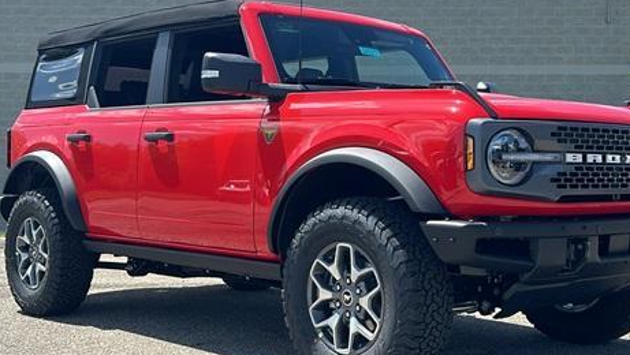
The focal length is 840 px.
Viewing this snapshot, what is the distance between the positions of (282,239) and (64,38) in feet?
10.5

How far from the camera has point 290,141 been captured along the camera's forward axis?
444 cm

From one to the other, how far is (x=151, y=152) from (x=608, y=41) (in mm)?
13747

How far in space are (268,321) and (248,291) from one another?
1.53 metres

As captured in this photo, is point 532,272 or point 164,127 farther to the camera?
point 164,127

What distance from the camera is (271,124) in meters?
4.57

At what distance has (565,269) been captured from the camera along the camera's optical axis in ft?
12.4

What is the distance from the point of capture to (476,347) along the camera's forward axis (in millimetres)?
5221

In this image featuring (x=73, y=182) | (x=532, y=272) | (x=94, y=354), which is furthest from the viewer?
(x=73, y=182)

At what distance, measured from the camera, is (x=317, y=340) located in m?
4.23

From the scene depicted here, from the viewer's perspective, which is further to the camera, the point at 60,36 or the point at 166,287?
the point at 166,287

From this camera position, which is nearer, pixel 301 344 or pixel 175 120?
pixel 301 344

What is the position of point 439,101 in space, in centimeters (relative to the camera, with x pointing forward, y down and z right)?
(385, -35, 57)

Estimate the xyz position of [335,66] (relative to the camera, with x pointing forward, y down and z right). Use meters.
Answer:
(5.15, -0.68, 0.13)

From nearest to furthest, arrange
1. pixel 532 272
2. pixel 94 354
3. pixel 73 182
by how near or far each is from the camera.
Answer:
pixel 532 272, pixel 94 354, pixel 73 182

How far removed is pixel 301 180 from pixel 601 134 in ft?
4.94

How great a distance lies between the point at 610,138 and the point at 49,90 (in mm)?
4547

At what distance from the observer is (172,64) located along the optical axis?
5.59 m

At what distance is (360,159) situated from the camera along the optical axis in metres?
4.01

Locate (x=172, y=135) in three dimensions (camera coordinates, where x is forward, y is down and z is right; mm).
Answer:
(5187, -257, -872)

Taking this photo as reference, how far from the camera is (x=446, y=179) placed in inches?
147

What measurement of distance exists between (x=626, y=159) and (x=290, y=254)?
175 centimetres

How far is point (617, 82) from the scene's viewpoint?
16.9 meters
